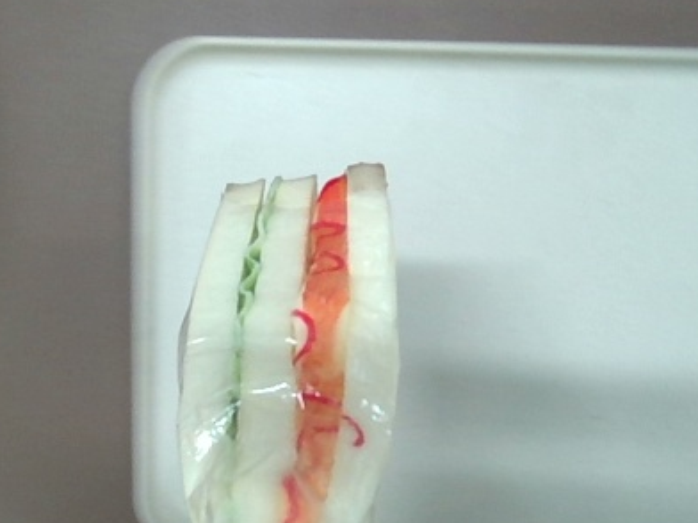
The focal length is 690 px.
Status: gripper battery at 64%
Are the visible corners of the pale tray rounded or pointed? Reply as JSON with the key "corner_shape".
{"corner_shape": "rounded"}
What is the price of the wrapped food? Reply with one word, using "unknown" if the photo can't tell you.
Unknown
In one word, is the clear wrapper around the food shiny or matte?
Shiny
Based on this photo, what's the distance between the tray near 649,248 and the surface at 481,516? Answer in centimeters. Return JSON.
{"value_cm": 15.7}
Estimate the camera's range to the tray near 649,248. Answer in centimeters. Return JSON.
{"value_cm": 33.3}
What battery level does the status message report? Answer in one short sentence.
The gripper battery is at 64%.
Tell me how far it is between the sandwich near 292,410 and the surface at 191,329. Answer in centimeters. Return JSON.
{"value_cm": 2.9}
